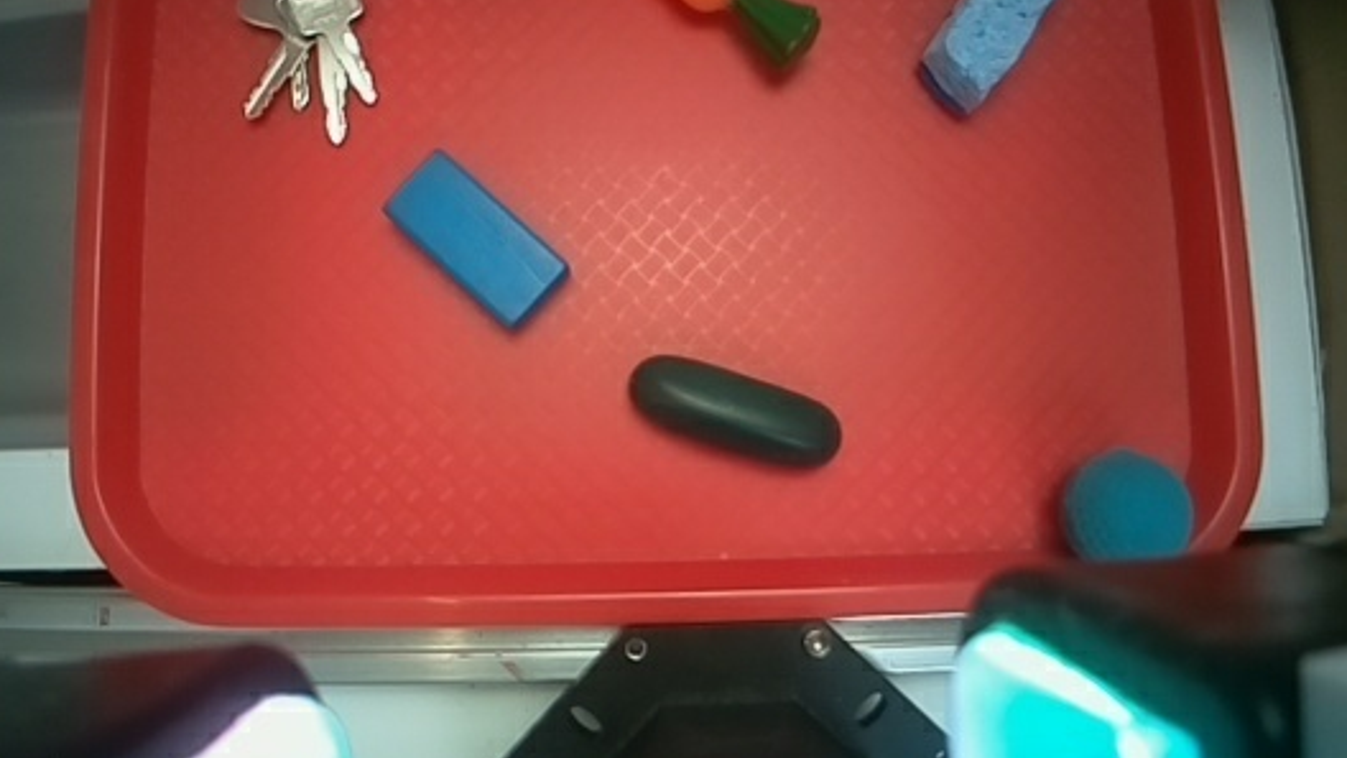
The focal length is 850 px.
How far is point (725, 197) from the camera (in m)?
0.319
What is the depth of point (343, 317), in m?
0.314
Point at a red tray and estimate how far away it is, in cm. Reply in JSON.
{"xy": [1008, 289], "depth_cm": 31.8}
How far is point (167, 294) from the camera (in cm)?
31.3
